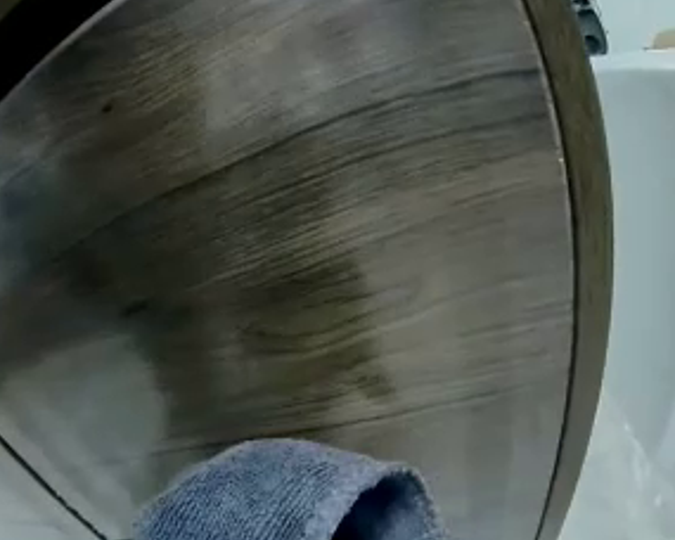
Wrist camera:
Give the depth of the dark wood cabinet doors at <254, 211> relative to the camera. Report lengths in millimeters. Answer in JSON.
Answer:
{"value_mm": 134}
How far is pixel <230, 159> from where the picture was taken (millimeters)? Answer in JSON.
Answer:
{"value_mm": 127}
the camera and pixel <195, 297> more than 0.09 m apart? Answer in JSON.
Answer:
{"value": true}
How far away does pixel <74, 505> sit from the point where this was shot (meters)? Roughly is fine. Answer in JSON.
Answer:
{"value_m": 0.19}
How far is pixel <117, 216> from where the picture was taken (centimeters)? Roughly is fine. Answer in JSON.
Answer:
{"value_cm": 13}
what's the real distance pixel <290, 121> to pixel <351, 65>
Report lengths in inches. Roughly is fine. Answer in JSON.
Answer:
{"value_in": 1}
